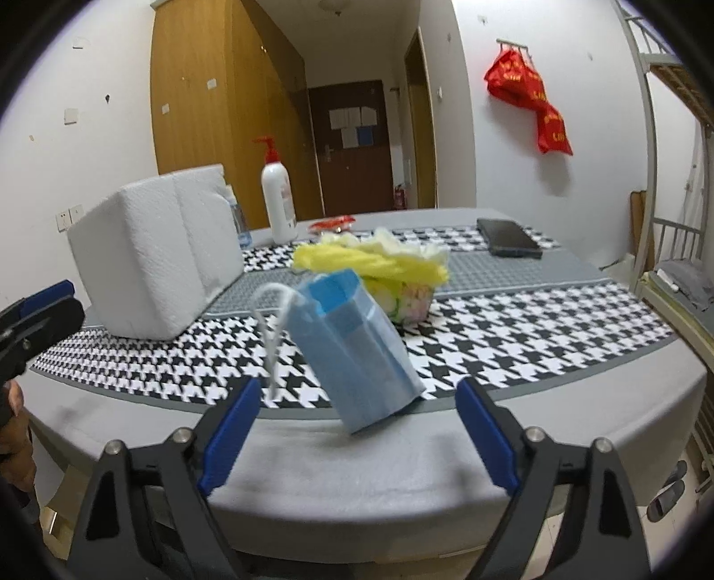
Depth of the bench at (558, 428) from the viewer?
I'd estimate 11.3cm.
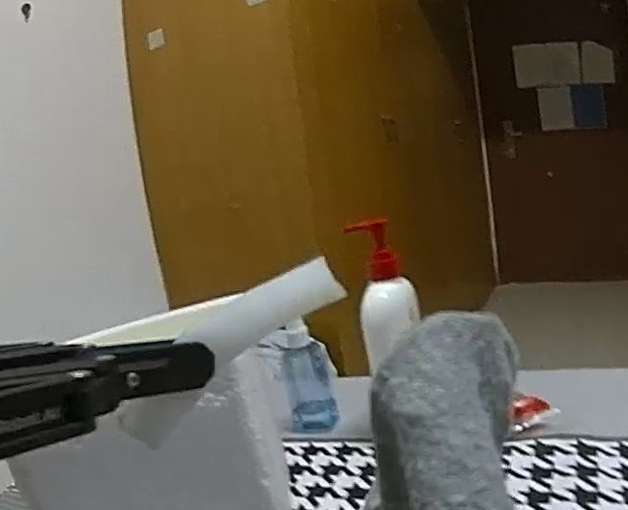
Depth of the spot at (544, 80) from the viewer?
I'd estimate 364.0cm.
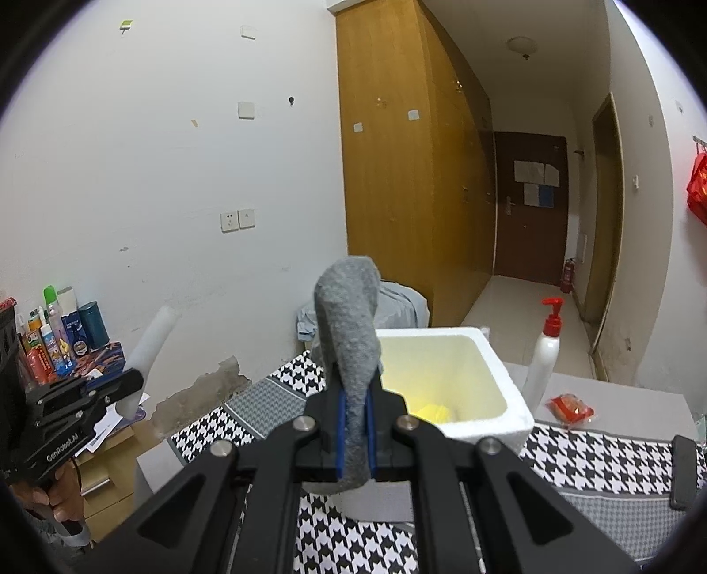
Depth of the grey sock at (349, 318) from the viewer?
I'd estimate 10.4cm.
